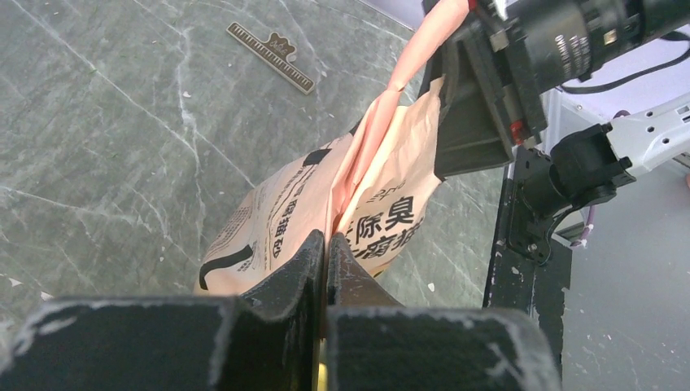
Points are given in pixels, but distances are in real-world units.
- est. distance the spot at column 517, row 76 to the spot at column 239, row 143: 0.330 m
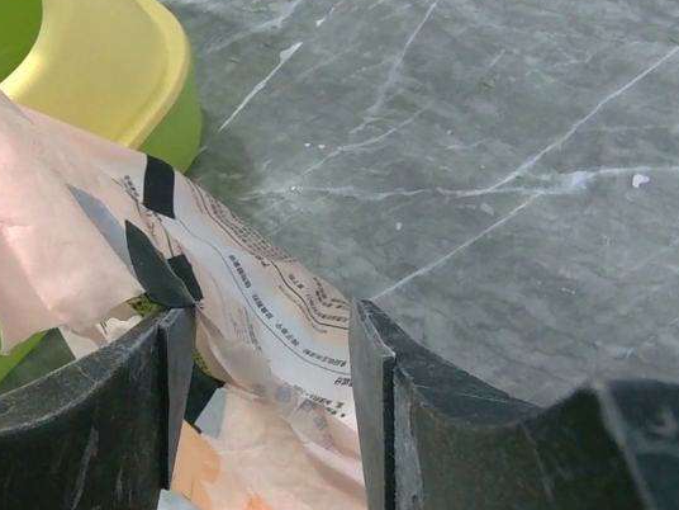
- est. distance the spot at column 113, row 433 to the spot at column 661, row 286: 0.308 m
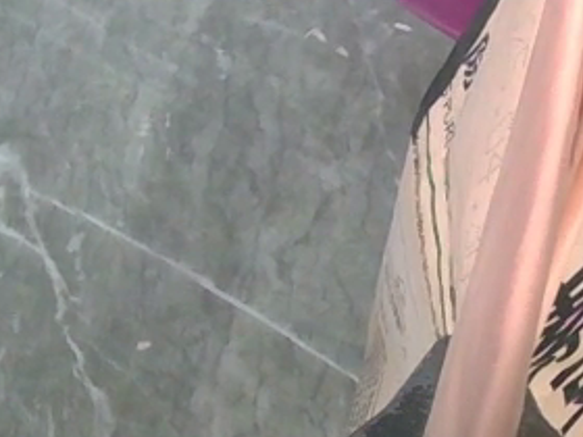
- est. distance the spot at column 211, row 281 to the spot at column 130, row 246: 0.037 m
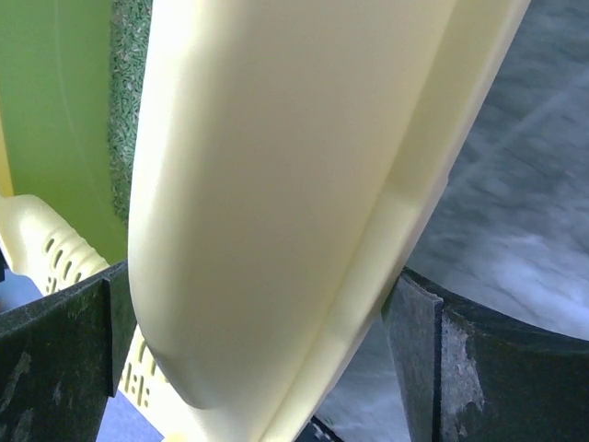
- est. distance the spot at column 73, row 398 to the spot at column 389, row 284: 0.092 m
